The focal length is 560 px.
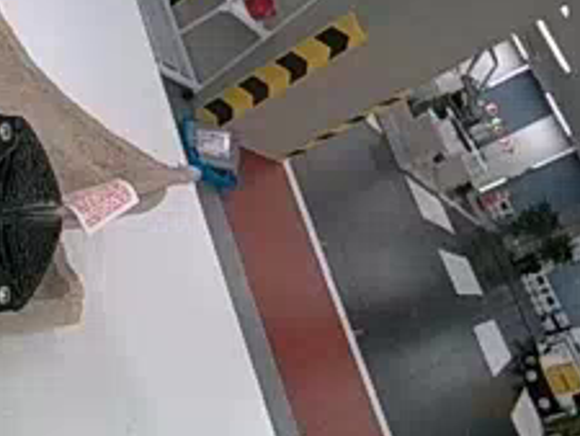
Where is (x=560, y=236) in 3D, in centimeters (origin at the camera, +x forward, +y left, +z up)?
(1376.6, -638.7, -42.5)

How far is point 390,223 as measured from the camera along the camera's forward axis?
16.440 ft

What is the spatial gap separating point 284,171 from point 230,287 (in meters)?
1.22

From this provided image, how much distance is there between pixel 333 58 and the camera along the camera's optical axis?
2.27 m

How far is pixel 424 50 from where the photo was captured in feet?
8.18

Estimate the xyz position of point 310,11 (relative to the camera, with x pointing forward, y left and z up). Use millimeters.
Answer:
(2247, -78, 830)

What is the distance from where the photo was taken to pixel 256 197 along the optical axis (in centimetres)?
267.6

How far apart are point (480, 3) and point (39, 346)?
241.0cm

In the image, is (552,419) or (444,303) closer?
(444,303)

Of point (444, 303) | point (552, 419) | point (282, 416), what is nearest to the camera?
point (282, 416)

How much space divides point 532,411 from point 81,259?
322.34 inches

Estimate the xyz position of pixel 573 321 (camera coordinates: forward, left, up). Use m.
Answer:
(14.213, -6.890, -2.519)

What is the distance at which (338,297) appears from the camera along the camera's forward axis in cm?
306.8

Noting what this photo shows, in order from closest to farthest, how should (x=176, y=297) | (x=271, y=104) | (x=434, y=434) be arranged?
(x=176, y=297), (x=271, y=104), (x=434, y=434)

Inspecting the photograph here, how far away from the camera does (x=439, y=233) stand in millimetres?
7271

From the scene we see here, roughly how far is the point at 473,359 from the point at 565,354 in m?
3.38

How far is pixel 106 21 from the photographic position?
48.1 cm

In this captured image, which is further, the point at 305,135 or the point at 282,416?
the point at 305,135

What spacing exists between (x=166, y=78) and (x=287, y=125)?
649mm

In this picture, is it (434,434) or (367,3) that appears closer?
(367,3)

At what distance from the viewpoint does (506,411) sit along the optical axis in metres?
5.93

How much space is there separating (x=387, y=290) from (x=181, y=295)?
12.193 feet

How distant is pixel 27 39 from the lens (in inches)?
14.86
